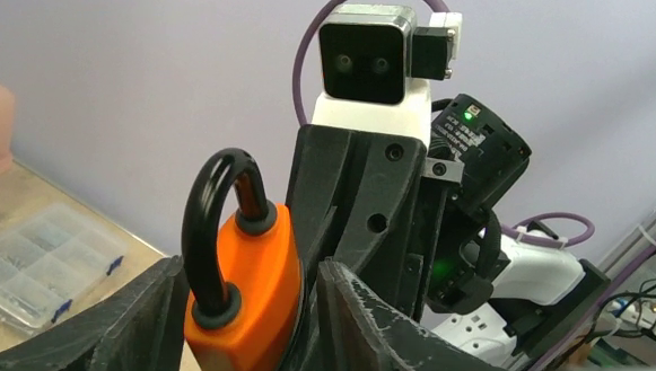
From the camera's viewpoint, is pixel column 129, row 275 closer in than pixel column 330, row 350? no
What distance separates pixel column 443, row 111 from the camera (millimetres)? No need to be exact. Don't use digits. three hundred three millimetres
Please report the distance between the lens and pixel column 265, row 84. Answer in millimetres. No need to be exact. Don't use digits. seven hundred nineteen millimetres
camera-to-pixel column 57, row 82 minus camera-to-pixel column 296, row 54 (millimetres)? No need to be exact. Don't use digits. one hundred thirty-two millimetres
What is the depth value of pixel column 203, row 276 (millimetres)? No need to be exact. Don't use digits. ninety-two millimetres
